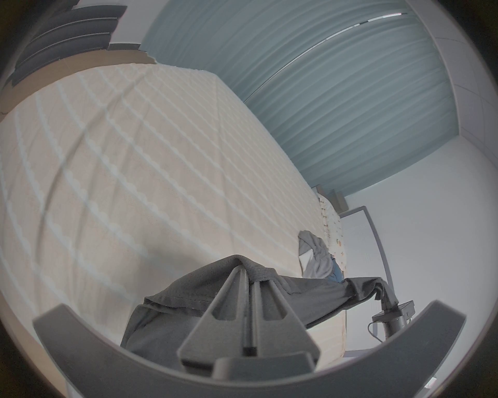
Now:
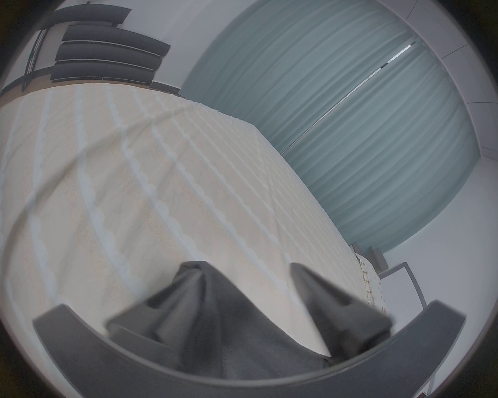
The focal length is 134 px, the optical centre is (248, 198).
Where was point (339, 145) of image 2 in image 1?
[304, 92]
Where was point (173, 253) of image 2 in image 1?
[148, 170]
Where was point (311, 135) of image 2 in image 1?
[276, 81]
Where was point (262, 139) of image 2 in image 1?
[223, 87]
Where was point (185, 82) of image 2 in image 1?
[146, 36]
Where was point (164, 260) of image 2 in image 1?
[143, 174]
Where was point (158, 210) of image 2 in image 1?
[137, 150]
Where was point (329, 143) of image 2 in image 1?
[294, 89]
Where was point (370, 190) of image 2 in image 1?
[333, 136]
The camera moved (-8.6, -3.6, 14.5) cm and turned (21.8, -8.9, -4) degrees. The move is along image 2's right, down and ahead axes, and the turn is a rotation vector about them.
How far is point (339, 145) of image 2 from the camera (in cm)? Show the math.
Match in image 1: (304, 92)
Lens distortion: too large to triangulate
Estimated depth ≈ 102.8 cm
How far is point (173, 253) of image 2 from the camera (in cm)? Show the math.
Match in image 1: (148, 170)
Lens distortion: too large to triangulate
Estimated depth ≈ 13.7 cm
